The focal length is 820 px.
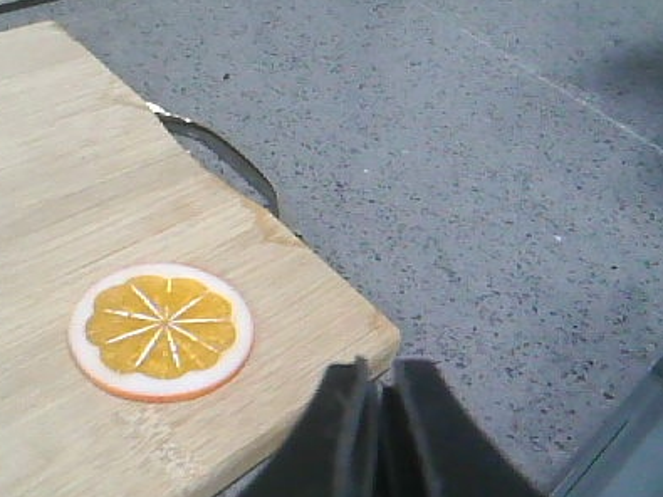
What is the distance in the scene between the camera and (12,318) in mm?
278

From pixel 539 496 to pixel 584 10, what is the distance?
51.4cm

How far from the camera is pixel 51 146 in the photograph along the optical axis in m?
0.341

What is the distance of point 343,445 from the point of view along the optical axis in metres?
0.096

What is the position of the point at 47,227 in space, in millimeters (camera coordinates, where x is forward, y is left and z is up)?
(309, 103, 8)

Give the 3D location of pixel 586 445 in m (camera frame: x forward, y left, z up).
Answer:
(0.297, -0.093, -0.072)

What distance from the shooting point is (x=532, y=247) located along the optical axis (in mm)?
364

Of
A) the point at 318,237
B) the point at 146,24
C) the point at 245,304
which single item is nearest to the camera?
the point at 245,304

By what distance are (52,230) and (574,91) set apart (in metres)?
0.299

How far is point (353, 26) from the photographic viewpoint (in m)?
0.479

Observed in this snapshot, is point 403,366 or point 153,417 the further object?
point 153,417

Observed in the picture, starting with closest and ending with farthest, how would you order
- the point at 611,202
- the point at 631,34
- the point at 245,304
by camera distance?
the point at 245,304, the point at 611,202, the point at 631,34

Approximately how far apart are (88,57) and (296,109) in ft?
0.327

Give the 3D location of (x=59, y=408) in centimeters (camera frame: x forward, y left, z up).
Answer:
(25.7, 8.2, -4.8)

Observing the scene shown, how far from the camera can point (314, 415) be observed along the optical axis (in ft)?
0.344

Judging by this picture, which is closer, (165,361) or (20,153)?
(165,361)

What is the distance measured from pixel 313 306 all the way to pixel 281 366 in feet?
0.097

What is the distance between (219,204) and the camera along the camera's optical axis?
1.086ft

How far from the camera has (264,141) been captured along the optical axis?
0.390 m

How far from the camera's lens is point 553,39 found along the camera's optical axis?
50.4 centimetres

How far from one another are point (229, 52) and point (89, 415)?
240 mm

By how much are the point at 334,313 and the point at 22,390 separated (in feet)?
0.344

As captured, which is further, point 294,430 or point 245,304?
point 245,304
